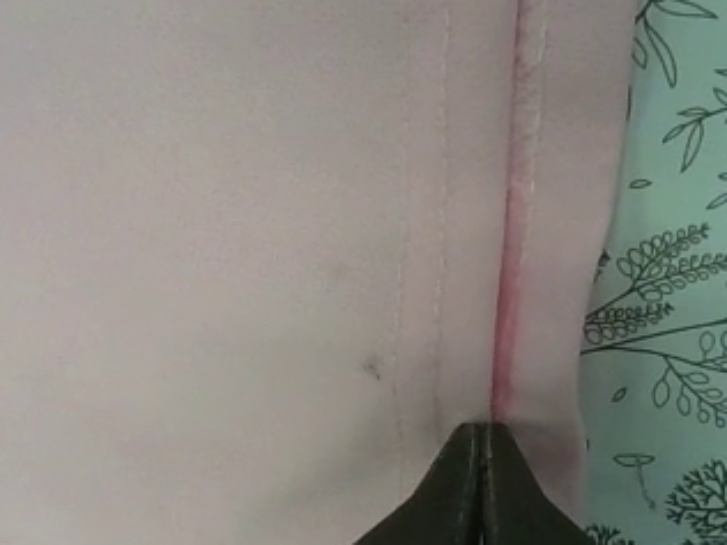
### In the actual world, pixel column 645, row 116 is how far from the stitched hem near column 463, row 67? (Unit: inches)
~1.1 in

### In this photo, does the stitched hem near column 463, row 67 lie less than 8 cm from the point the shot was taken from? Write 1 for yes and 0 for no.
0

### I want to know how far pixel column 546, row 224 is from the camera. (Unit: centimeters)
~13.9 cm

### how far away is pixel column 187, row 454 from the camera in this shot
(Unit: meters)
~0.168 m

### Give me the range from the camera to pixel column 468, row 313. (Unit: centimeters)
~14.5 cm

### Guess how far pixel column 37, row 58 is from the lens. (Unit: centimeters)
~15.8 cm

